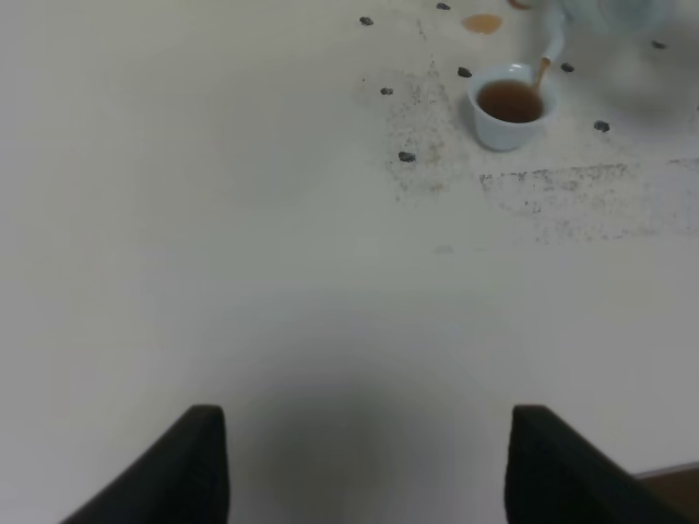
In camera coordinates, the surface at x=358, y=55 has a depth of 0.499 metres.
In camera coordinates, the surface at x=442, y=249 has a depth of 0.402 metres.
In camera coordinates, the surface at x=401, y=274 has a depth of 0.391 metres.
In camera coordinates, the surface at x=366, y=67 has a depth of 0.492 metres.
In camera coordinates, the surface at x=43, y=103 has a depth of 0.457 metres.
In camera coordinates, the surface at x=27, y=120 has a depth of 0.447 metres.
